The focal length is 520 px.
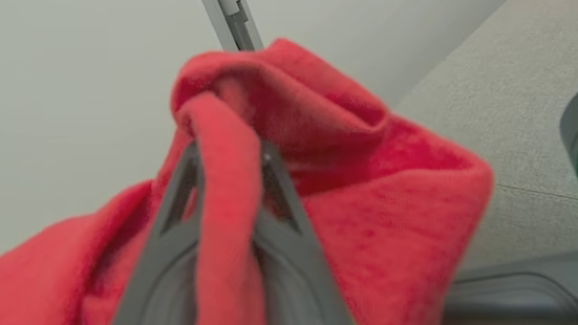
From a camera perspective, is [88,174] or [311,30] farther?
[311,30]

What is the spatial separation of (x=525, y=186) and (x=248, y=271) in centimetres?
44.9

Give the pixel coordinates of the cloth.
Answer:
(391, 178)

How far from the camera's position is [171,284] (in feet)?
0.239

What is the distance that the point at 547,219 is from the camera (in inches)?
17.78

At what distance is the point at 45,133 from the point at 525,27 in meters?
0.608

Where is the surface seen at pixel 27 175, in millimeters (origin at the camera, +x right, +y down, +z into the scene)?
(-298, 15, 565)

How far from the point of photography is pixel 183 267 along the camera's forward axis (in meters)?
0.075

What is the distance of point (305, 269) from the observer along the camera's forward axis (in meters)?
0.073

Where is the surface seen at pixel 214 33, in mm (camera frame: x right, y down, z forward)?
(-107, -189, 727)

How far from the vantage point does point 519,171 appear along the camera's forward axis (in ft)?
1.566

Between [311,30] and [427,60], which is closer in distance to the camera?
[311,30]

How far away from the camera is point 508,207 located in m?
0.477

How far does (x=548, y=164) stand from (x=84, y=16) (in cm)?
51.5

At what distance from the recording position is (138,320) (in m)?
0.068

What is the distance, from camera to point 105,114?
2.040ft

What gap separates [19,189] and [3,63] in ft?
0.468
